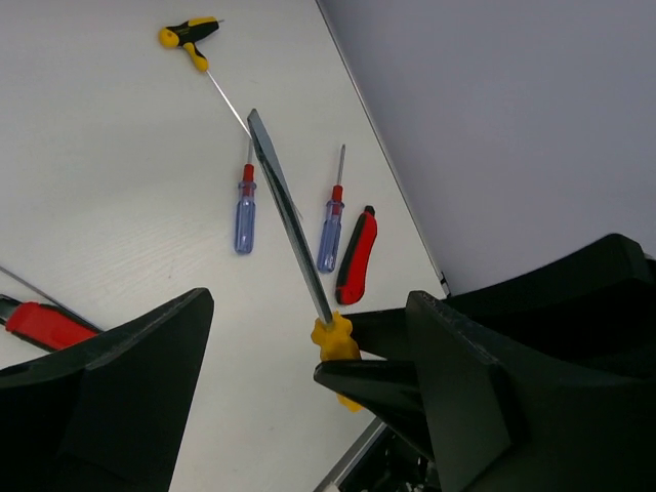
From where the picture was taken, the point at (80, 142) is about 14.0 in away.
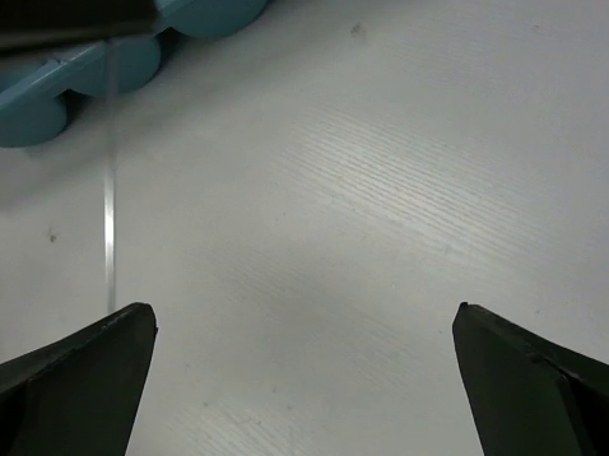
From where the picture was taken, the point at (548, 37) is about 14.5 in away.
